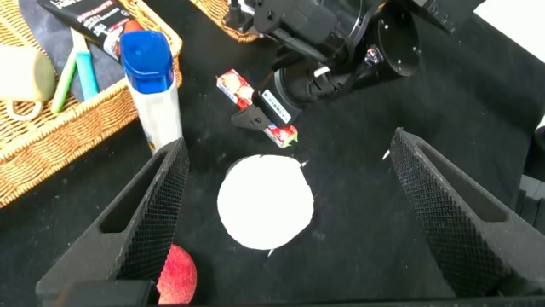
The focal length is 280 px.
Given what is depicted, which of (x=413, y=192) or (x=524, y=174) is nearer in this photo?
(x=413, y=192)

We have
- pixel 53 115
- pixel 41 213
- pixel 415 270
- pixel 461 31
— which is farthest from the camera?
pixel 461 31

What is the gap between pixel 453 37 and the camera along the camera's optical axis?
553 mm

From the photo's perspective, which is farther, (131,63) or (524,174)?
(524,174)

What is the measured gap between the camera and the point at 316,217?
333mm

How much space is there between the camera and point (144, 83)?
0.602 ft

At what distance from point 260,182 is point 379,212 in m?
0.166

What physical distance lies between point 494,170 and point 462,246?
0.463 meters

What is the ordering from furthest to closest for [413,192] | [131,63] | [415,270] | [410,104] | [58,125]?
1. [410,104]
2. [415,270]
3. [58,125]
4. [131,63]
5. [413,192]

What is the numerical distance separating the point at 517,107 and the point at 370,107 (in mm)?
314

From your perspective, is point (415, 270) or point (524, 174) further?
point (524, 174)

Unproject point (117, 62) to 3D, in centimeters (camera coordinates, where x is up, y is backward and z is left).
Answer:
(10.6, -32.4, 17.7)

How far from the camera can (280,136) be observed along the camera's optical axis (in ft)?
1.156

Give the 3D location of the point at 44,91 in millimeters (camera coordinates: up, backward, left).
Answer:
(65, -292, 239)

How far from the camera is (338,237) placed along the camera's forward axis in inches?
12.90

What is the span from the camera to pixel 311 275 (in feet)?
0.992

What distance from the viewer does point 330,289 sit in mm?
300

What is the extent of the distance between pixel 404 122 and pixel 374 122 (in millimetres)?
54

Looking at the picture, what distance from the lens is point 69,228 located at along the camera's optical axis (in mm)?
271

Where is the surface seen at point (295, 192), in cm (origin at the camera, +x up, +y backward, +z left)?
(-4.4, -30.4, -3.1)

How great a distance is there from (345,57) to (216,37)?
26.2 centimetres

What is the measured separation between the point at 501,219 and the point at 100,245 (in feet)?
0.356

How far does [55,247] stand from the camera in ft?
0.860
